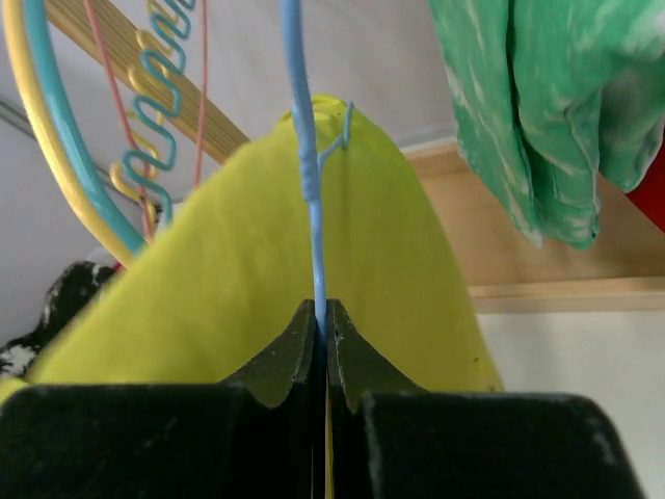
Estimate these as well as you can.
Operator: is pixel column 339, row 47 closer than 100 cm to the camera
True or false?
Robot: true
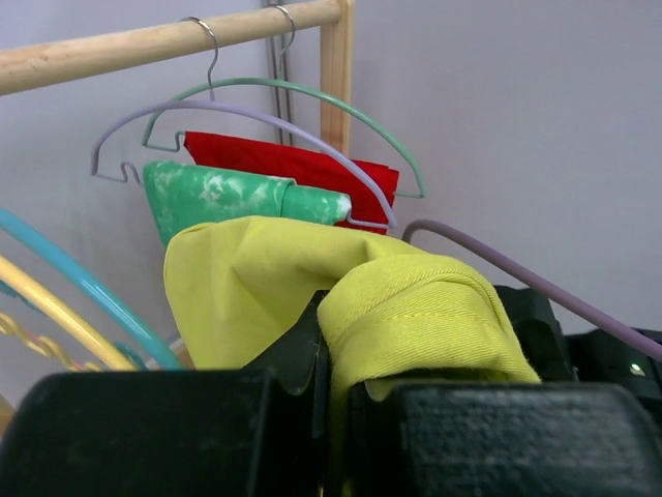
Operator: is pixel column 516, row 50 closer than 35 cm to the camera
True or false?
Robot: false
